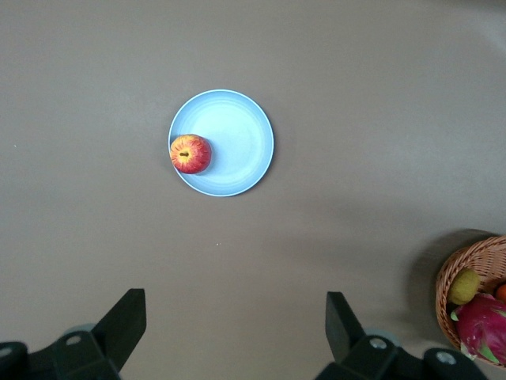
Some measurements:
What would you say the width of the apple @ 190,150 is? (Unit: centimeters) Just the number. 7.3
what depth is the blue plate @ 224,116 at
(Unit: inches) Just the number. 23.0
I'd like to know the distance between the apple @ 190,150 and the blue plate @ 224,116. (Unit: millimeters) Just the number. 96
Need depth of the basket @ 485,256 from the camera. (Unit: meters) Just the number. 0.578
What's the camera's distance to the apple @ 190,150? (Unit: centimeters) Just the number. 54.5
